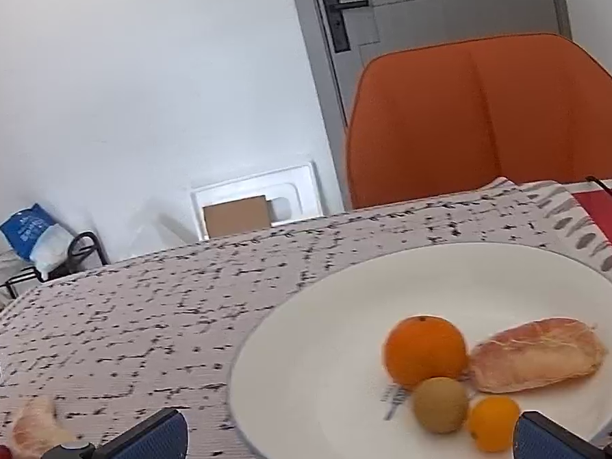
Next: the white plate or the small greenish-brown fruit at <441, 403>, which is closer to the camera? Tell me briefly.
Should be the small greenish-brown fruit.
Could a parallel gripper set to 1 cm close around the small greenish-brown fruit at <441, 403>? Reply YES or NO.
NO.
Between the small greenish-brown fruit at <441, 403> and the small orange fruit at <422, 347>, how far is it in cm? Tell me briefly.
Close to 3.3 cm.
